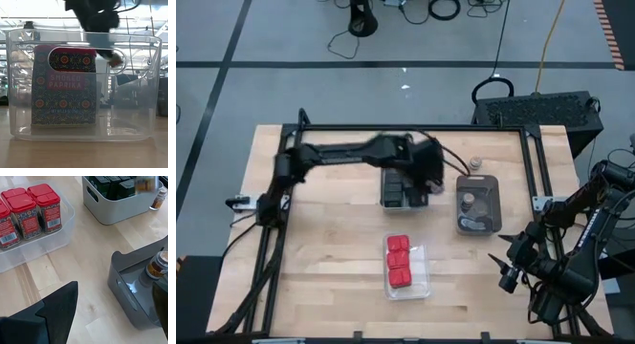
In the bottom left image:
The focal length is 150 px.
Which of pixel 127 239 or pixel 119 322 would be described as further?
pixel 127 239

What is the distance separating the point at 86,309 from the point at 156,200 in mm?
372

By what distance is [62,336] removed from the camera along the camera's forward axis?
78 mm

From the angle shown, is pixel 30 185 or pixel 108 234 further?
pixel 30 185

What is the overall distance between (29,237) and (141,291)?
270mm

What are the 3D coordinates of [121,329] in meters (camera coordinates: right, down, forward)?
(0.067, 0.124, 0.262)

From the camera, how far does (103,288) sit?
304 mm

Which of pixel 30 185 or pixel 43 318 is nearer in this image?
pixel 43 318

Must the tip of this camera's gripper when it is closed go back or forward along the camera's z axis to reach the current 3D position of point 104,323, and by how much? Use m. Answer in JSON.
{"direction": "forward", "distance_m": 0.160}

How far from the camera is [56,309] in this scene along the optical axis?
7.0 cm

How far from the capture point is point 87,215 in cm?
41.8

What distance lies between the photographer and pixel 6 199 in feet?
0.99

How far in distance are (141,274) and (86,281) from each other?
12.4 centimetres

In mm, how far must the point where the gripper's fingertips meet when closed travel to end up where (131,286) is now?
217

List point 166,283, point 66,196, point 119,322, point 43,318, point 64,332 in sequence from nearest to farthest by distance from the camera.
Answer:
point 43,318 < point 64,332 < point 119,322 < point 166,283 < point 66,196

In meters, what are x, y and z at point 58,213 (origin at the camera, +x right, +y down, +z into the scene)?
(-0.055, -0.101, 0.334)

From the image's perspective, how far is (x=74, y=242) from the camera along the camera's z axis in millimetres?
364

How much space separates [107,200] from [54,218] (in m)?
0.12

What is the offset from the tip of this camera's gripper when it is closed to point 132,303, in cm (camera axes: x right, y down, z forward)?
(5.4, 5.0, 12.4)

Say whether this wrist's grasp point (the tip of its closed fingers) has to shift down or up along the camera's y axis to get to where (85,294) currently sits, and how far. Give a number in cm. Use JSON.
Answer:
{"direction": "down", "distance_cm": 4.7}

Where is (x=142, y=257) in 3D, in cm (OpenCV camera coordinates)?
(13.0, -0.5, 32.5)

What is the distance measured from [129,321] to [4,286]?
0.24 meters

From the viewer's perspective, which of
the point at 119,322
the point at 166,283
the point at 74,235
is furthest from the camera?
the point at 74,235

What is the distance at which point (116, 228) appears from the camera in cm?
39.8

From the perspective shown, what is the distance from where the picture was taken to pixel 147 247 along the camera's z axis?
12.06 inches

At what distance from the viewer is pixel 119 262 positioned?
0.30 m

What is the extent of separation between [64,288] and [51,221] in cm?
27.7
